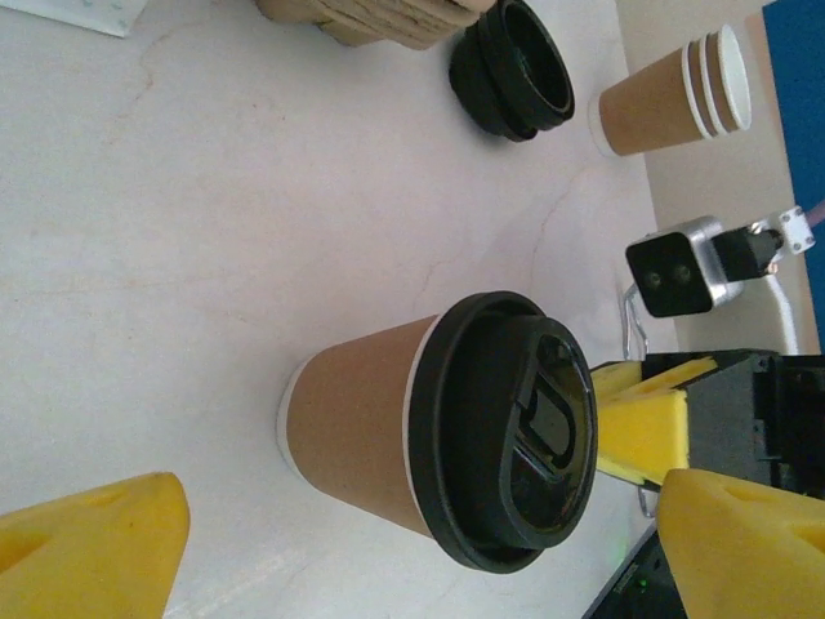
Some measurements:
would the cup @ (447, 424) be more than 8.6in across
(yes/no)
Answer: no
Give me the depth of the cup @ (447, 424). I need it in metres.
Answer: 0.138m
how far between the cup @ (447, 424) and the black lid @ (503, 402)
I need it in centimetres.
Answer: 1.7cm
